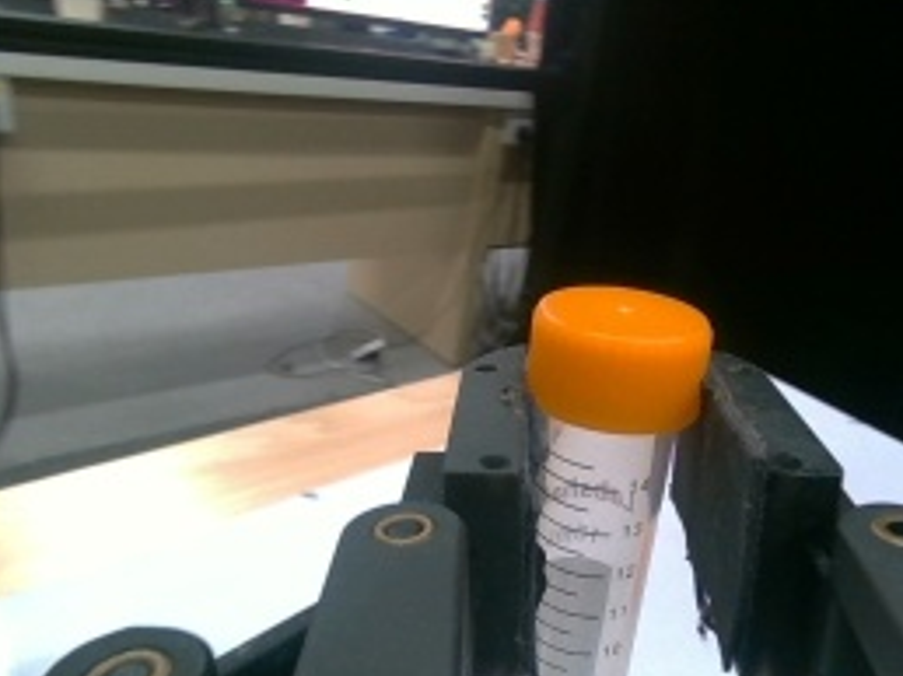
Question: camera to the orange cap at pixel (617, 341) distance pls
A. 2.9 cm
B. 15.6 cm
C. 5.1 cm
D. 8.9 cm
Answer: D

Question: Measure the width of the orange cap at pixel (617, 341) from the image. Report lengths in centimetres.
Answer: 2.2 cm

